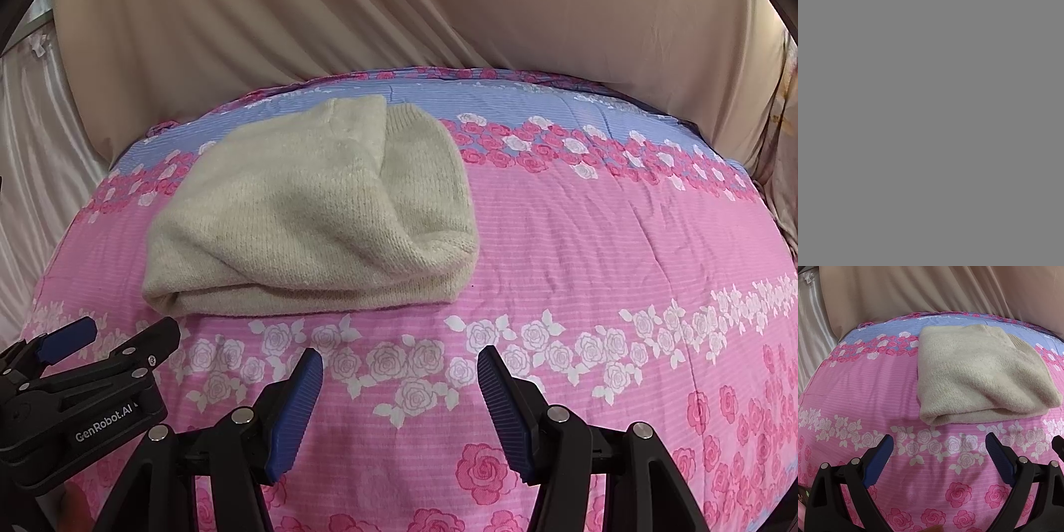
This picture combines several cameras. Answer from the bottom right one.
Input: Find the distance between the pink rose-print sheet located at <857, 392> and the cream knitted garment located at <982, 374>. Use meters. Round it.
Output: 0.24 m
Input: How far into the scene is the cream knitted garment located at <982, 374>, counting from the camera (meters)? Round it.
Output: 0.13 m
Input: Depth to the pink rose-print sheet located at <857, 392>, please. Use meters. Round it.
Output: 0.24 m
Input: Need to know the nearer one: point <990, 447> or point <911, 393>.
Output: point <990, 447>
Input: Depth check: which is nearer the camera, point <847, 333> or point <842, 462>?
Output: point <842, 462>
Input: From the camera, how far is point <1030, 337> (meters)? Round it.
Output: 0.34 m
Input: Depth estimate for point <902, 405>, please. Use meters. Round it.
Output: 0.21 m
